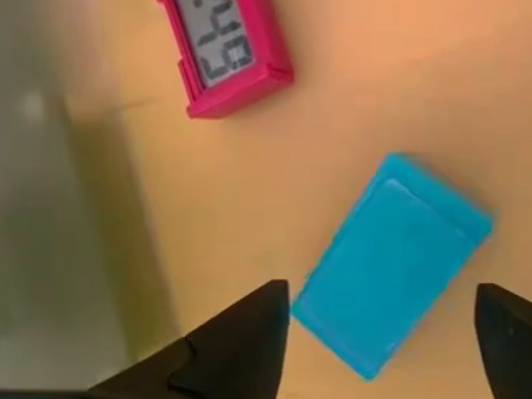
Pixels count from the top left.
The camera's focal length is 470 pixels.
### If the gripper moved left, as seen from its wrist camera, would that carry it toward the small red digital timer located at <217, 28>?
Yes

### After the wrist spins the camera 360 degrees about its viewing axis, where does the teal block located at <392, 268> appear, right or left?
Right

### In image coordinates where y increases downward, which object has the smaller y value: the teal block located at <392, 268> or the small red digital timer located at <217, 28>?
The small red digital timer

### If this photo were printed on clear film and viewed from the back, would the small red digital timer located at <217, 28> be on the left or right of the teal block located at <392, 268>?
Right

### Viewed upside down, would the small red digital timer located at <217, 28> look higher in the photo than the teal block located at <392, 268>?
No

